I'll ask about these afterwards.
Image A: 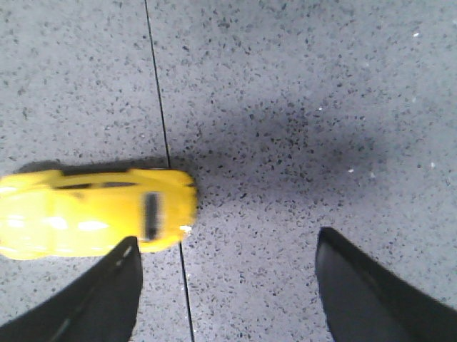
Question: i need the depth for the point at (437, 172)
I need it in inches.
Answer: About 8.8 inches

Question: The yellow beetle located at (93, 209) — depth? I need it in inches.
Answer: About 7.4 inches

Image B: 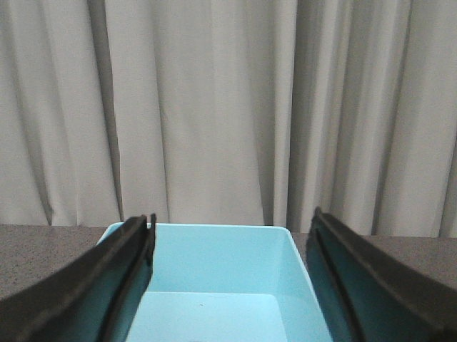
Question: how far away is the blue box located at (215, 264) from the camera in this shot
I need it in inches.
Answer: About 19.1 inches

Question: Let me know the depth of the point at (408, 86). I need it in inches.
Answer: About 25.8 inches

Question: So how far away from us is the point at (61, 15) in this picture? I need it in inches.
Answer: About 22.6 inches

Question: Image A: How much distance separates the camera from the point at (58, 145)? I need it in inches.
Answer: About 8.1 inches

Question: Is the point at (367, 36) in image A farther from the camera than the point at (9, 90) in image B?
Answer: No

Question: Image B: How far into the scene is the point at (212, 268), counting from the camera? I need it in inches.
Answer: About 19.1 inches

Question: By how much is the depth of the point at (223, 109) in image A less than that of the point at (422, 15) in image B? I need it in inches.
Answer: 15.7 inches

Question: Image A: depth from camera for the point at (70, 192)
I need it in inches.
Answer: About 7.4 inches

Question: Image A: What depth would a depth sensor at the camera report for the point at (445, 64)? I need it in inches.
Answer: About 8.6 inches

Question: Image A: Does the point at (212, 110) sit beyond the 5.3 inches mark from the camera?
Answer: Yes

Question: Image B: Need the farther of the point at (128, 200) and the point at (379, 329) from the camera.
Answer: The point at (128, 200)

